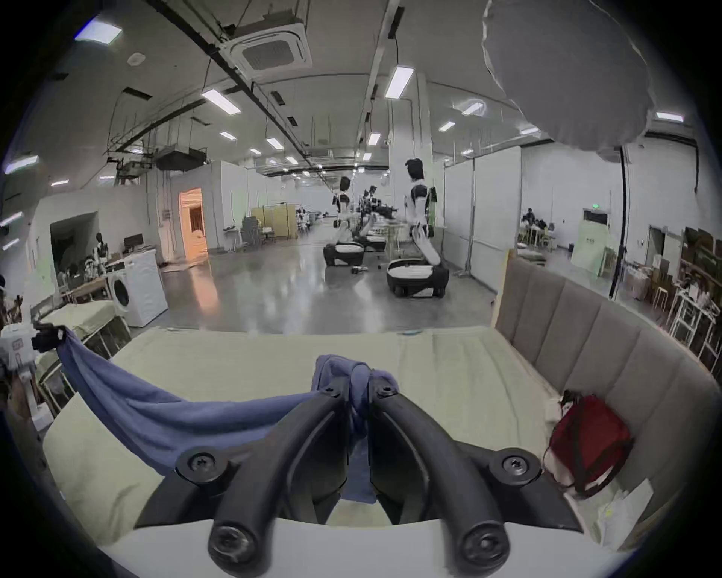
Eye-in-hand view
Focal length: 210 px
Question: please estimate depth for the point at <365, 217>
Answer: about 15.5 feet

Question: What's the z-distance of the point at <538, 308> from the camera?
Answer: about 2.0 feet

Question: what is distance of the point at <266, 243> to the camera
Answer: about 21.6 feet

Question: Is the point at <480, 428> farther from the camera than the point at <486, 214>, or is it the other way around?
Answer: the point at <486, 214>

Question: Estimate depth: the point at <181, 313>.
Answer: about 7.1 feet

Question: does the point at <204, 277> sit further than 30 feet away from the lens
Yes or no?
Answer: no

